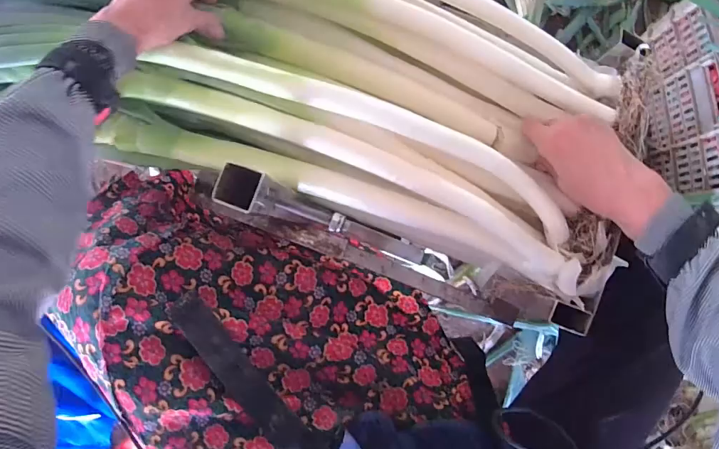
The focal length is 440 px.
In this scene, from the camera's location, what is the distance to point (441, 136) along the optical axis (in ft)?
1.173

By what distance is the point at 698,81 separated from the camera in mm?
572

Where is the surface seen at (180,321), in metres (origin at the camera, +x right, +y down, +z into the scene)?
(-0.140, 0.076, 0.319)

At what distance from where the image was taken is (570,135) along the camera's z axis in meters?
0.323

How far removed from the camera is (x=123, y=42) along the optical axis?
247 millimetres

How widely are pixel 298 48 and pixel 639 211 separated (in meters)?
0.325

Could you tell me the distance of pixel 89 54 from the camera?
232 mm

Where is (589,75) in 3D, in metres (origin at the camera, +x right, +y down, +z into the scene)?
(0.228, -0.146, 0.371)

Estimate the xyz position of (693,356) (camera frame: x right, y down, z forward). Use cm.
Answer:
(24.6, 9.0, 23.9)

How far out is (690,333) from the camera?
23.7cm

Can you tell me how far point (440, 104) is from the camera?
1.291 feet

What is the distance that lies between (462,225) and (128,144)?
29.7 cm

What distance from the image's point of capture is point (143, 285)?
1.067 feet

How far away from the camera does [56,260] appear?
8.00 inches

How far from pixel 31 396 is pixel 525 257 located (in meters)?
0.353
